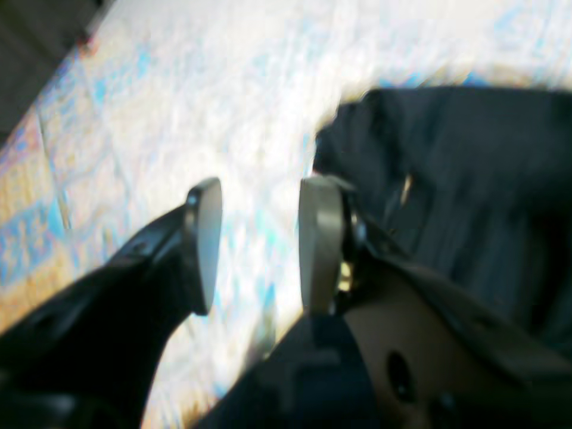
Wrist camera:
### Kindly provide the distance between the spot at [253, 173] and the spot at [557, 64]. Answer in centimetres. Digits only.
28.1

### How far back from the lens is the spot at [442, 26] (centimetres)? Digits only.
35.1

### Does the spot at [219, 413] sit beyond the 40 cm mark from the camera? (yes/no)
No

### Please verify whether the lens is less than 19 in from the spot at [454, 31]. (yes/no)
Yes

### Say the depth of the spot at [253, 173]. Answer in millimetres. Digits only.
311

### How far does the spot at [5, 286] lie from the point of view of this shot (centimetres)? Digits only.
33.2

